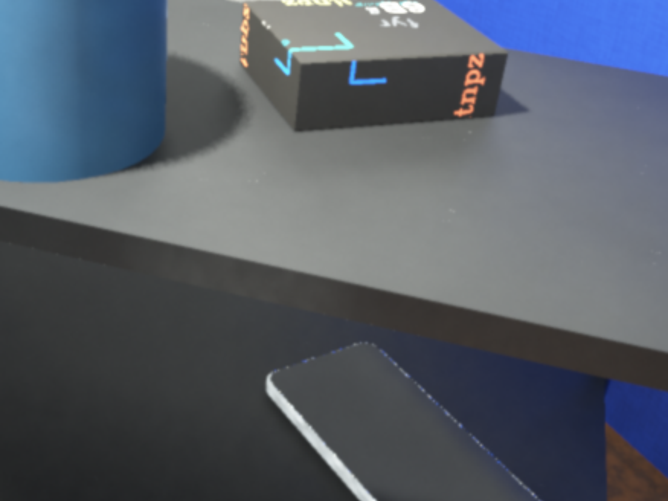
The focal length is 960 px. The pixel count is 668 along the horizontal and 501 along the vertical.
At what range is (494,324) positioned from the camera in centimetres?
28.6

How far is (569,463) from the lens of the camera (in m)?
0.49

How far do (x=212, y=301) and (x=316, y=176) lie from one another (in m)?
0.25

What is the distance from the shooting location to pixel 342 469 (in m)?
0.46

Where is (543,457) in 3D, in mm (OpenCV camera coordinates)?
(107, 106, 494)

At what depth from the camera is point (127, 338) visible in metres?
0.54

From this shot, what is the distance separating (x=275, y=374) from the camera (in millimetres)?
512

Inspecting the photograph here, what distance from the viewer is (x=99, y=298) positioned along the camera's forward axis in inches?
22.29

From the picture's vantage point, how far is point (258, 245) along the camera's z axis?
0.30 metres

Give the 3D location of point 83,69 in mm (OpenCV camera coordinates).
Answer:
(-80, -58, 305)

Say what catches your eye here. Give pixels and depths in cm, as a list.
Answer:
- phone (409, 462): 46.8 cm
- box (369, 61): 37.1 cm

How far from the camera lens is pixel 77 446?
0.46m
